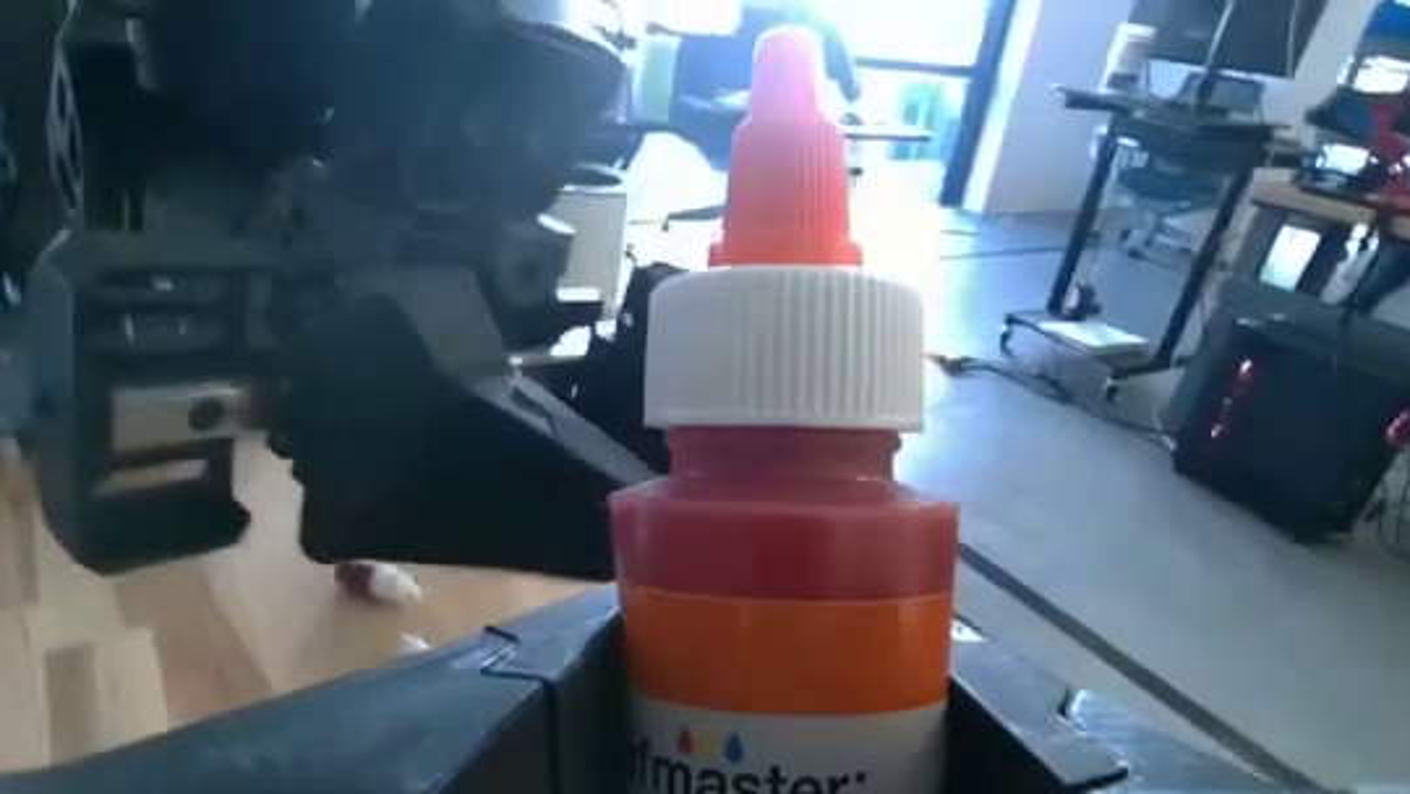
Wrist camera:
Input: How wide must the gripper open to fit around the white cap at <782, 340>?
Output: 1.4 centimeters.
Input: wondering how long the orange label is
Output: 3.0 centimeters.
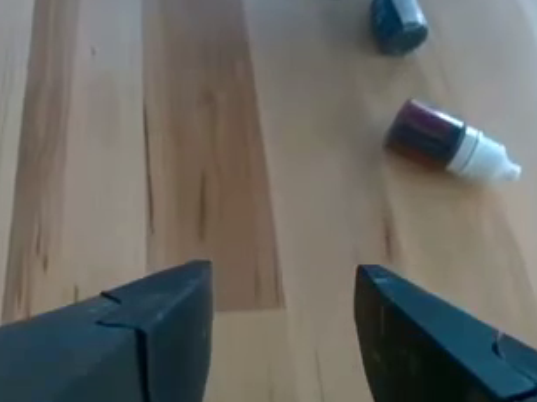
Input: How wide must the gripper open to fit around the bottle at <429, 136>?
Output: 1.8 centimeters.
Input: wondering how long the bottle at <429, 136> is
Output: 4.9 centimeters.
